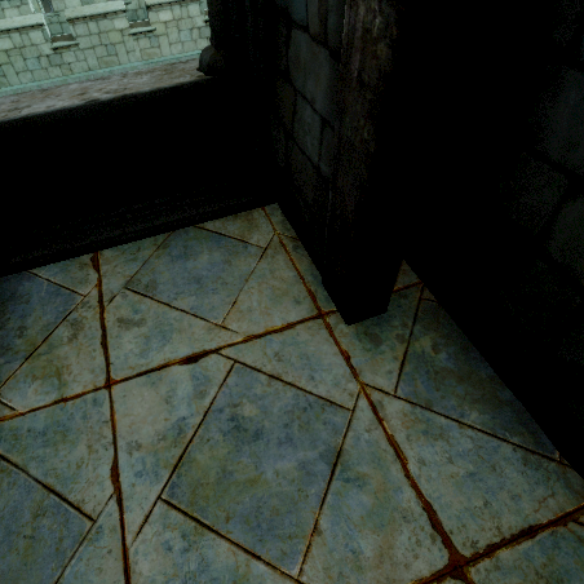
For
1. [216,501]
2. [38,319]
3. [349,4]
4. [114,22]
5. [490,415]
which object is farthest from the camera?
[114,22]

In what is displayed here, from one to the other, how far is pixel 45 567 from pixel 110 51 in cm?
1665

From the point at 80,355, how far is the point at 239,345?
0.88 m

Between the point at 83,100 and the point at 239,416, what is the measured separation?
6.43ft

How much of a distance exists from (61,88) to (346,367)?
249 centimetres

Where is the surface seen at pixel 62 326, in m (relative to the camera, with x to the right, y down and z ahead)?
(-1.35, 0.20, 2.34)

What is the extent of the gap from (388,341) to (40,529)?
5.95ft

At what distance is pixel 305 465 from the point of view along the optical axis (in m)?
1.94

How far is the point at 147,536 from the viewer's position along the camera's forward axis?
1.76m

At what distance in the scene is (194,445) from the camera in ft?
6.49

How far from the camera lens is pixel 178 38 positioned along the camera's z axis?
14350 millimetres

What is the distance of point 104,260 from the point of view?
8.72 ft

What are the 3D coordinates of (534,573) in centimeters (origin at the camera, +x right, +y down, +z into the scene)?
(88, 102, 175)

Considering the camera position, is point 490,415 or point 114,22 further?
point 114,22

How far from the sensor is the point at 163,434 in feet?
6.56

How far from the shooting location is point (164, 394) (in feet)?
6.94

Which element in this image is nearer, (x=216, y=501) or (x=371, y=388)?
(x=216, y=501)

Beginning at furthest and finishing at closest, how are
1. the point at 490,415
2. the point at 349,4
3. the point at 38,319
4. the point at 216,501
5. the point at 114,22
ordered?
the point at 114,22
the point at 38,319
the point at 490,415
the point at 216,501
the point at 349,4

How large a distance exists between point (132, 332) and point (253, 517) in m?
1.14

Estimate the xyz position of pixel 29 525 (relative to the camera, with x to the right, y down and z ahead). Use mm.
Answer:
(-1113, 971, 1762)

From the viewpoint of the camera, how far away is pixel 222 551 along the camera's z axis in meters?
1.75

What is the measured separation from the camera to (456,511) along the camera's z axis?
6.11ft

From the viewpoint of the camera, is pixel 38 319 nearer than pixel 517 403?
No
